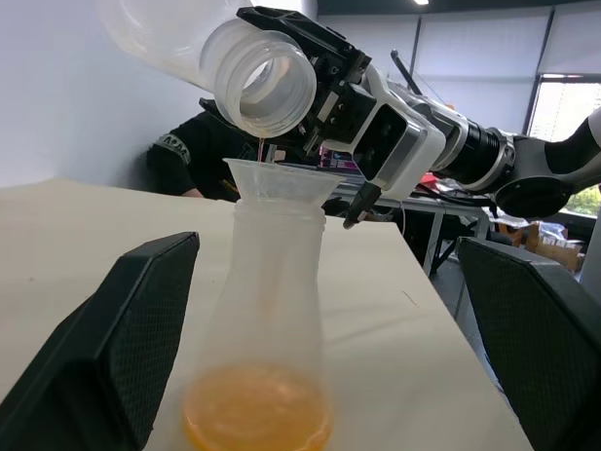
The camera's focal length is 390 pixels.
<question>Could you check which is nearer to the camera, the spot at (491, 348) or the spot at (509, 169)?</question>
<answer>the spot at (491, 348)</answer>
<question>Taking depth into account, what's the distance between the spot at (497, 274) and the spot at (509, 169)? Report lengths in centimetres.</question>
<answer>31.3 cm</answer>
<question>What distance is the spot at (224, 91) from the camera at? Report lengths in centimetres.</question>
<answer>20.1 cm</answer>
